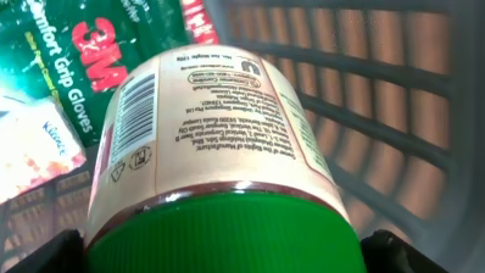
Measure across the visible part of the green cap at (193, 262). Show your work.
Physical span ≈ 5.4 cm
Edges: (88, 262), (362, 262)
Apparent span = 362 - 88 = 274 px
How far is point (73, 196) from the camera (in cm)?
29.4
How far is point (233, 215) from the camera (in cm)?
7.0
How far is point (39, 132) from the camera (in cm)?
27.8
